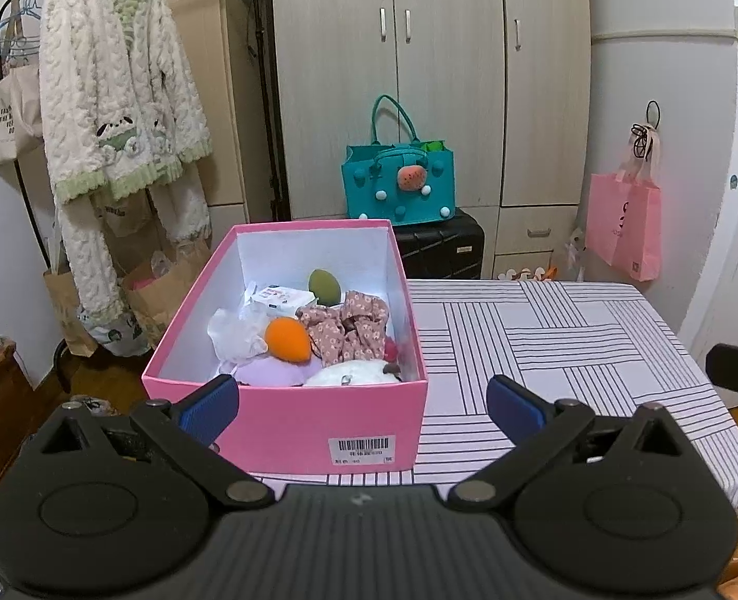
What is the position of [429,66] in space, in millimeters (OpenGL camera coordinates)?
(182, 684, -985)

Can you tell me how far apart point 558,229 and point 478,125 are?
1.724ft

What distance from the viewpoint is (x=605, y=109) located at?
102.8 centimetres

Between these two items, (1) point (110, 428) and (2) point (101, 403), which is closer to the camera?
(1) point (110, 428)

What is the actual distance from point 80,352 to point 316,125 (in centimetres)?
118.1

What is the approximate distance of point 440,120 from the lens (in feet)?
3.543

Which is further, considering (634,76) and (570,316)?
(634,76)

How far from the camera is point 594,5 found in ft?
2.924

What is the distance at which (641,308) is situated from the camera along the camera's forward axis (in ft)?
1.607

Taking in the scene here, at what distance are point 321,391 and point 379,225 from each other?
0.930ft

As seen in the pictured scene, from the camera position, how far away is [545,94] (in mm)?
1051

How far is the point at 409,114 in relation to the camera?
106.2cm

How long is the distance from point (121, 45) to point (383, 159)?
0.754 m

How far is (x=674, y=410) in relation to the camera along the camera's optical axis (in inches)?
12.64

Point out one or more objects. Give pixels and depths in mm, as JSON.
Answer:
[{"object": "orange egg-shaped sponge", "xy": [288, 337], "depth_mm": 353}, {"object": "white plush", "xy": [354, 373], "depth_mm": 304}, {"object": "teal felt bag", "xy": [399, 188], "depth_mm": 988}, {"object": "black suitcase", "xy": [443, 250], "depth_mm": 1062}, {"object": "striped table", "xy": [562, 341], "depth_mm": 438}, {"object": "floral scrunchie", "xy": [349, 326], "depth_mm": 389}]

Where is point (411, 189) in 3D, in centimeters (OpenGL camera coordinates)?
(11.1, 28.6, -97.4)

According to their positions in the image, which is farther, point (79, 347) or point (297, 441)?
point (79, 347)

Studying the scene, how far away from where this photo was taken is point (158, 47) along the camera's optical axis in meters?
0.793
